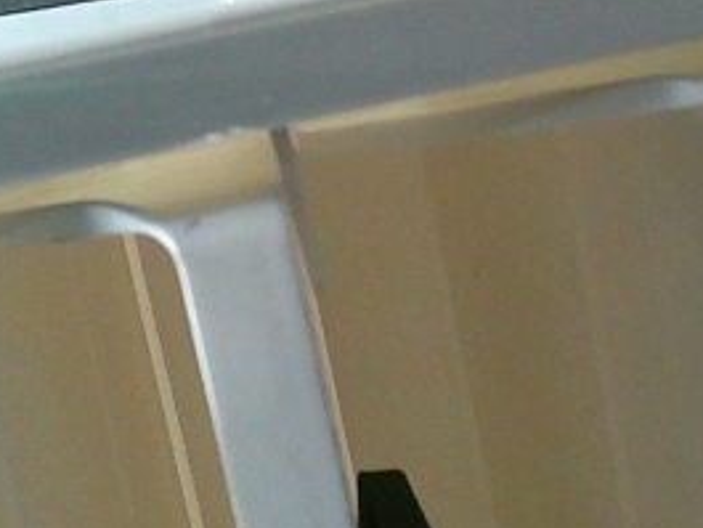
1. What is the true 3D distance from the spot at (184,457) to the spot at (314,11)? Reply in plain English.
Close to 11.9 centimetres.
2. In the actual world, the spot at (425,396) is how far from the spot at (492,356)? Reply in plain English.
Around 1.9 centimetres.
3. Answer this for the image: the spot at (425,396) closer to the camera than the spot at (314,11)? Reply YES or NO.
NO
